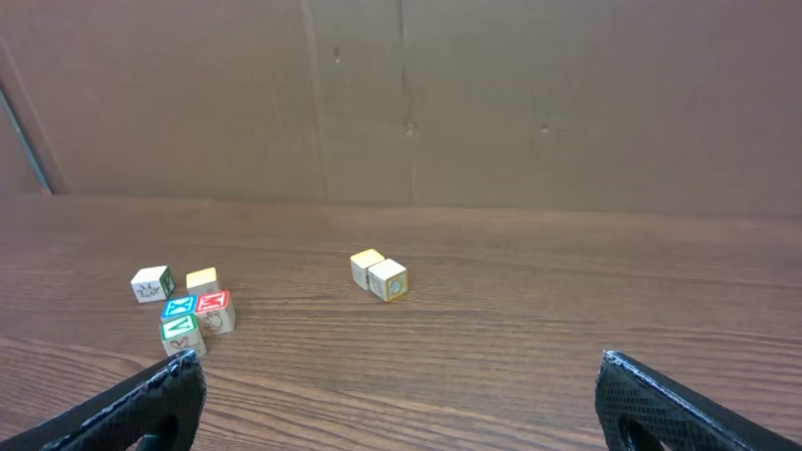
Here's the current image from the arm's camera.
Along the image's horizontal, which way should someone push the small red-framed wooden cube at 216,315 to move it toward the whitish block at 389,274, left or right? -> right
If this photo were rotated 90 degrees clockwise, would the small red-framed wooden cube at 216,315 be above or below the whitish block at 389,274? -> above
